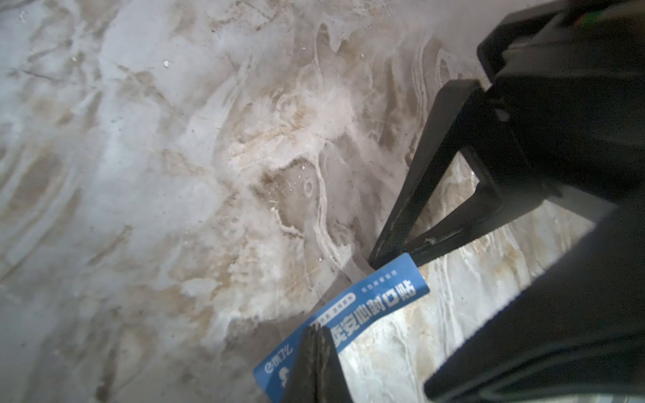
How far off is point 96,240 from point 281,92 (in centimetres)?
10.6

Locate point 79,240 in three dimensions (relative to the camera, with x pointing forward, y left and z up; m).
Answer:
(0.087, 0.092, -0.011)

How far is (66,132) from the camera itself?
0.311ft

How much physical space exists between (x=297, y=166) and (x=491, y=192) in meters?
0.090

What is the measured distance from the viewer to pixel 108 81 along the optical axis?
0.342 ft

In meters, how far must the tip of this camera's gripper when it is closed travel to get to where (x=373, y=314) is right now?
0.025

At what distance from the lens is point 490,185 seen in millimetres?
93

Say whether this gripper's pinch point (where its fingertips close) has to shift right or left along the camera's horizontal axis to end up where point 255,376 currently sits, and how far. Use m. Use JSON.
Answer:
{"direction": "left", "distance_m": 0.025}

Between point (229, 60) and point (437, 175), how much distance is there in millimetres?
121

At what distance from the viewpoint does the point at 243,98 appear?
121mm

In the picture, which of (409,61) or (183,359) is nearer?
(183,359)

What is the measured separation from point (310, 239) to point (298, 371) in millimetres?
53

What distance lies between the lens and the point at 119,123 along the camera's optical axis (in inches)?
3.98

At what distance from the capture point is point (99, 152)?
3.79 inches

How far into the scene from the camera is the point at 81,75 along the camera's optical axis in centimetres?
10.2

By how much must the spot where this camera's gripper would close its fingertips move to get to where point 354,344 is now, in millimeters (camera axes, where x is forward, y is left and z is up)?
(8, -16, -7)

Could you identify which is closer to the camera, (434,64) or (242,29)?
(242,29)

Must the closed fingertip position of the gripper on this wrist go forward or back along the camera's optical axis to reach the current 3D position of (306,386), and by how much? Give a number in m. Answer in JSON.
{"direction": "back", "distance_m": 0.032}

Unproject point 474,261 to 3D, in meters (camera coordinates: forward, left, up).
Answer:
(0.134, -0.093, -0.029)

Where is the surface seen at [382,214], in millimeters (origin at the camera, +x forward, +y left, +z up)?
(125, -36, -3)

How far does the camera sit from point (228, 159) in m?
0.110

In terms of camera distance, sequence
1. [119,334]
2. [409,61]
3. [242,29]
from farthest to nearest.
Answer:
[409,61]
[242,29]
[119,334]

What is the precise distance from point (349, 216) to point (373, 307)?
0.043 m

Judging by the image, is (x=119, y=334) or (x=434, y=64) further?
(x=434, y=64)

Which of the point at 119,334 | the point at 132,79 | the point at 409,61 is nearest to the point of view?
the point at 119,334

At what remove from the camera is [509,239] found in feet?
0.480

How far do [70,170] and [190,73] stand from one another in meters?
0.066
